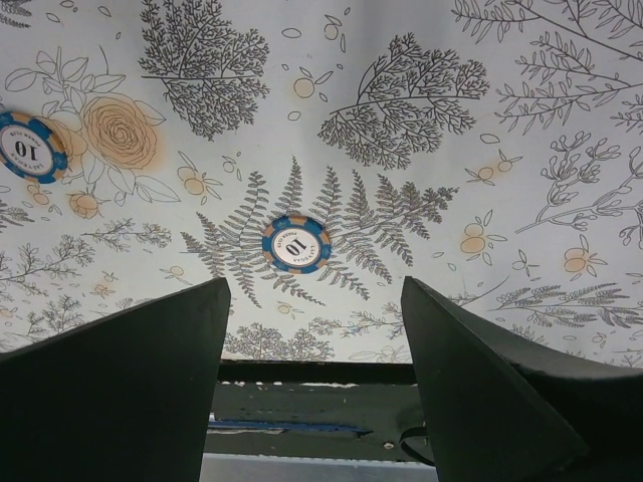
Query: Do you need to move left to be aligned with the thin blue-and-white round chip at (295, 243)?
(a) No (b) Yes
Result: (b) Yes
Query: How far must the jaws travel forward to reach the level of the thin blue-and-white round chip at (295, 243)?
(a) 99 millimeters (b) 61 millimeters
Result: (b) 61 millimeters
